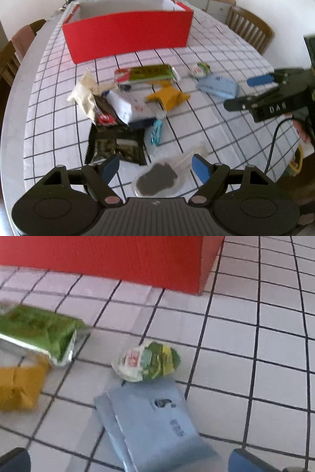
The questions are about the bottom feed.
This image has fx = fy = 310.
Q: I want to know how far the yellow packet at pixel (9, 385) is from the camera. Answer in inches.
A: 8.2 in
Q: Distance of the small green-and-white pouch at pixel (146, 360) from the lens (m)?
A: 0.220 m
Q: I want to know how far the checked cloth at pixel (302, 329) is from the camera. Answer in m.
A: 0.248 m
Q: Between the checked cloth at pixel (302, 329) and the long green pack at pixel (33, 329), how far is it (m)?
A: 0.238 m
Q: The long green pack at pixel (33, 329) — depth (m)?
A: 0.247 m
